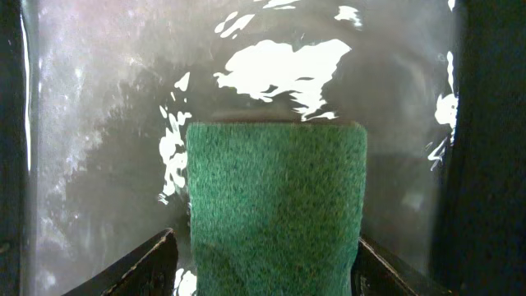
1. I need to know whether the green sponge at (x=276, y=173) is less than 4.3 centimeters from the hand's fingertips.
Yes
